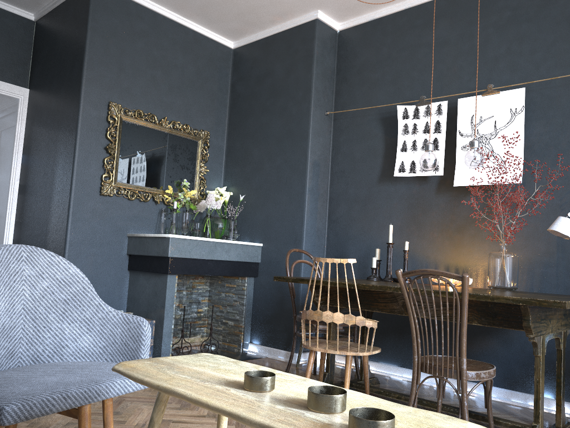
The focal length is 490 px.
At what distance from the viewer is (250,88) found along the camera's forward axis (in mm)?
4794

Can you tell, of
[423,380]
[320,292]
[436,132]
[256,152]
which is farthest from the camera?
[256,152]

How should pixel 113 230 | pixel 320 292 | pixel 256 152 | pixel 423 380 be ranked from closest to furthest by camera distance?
pixel 423 380 < pixel 320 292 < pixel 113 230 < pixel 256 152

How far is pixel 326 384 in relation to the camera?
1082 mm

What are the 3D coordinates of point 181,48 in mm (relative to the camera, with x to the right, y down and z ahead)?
(-956, -1602, 4572)

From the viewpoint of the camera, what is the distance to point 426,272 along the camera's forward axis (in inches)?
82.1

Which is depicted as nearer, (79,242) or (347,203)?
(79,242)

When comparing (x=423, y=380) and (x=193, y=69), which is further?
(x=193, y=69)

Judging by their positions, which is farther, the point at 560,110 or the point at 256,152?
the point at 256,152

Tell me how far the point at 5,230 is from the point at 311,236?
2.78 metres

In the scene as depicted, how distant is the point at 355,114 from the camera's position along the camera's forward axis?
4.29 m

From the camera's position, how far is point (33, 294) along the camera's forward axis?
171 cm

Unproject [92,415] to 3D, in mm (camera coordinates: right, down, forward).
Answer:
(-948, 953, 2432)

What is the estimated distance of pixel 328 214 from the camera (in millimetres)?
4369

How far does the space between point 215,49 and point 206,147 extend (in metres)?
1.00

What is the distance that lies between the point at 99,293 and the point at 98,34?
2080mm

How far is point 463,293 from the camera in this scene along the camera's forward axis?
2002mm

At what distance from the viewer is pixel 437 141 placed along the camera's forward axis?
12.0 feet

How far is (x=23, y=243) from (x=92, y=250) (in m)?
0.86

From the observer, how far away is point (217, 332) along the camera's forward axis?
4576mm

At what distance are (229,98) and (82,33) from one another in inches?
59.3

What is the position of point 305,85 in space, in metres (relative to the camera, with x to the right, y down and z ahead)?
(0.18, -1.19, 4.31)

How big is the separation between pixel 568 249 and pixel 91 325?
279 cm
